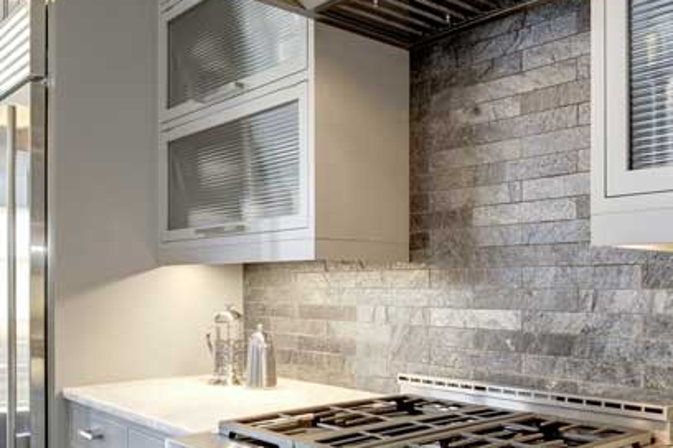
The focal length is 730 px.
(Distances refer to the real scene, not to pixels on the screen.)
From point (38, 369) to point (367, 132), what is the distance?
4.18 feet

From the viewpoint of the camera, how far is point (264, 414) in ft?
5.82

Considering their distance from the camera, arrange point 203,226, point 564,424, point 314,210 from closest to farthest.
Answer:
1. point 564,424
2. point 314,210
3. point 203,226

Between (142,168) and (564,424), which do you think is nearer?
(564,424)

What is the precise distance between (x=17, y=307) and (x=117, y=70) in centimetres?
83

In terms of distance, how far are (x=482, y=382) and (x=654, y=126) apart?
2.89 feet

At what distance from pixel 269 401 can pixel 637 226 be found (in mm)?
1264

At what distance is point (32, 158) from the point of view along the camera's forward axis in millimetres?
2372

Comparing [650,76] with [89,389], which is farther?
[89,389]

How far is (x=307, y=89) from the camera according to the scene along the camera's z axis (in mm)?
1903

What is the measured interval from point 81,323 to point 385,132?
1.15 metres

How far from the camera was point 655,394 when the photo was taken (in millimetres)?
1472

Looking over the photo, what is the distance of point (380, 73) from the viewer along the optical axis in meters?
2.04

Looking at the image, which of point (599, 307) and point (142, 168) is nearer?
point (599, 307)

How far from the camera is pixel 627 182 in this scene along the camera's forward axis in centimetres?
120

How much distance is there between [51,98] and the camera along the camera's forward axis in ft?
7.93

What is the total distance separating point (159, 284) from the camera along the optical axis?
8.46ft

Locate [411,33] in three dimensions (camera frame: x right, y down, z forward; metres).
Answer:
(0.21, -0.51, 2.02)

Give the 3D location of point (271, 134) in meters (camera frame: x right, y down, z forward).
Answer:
(-0.17, -0.24, 2.04)

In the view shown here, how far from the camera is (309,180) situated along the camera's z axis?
6.17 ft

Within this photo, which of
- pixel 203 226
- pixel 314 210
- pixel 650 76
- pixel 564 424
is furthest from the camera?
pixel 203 226

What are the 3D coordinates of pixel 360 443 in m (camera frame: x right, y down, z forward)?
(0.05, 0.43, 1.40)

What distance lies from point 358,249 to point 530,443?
76cm
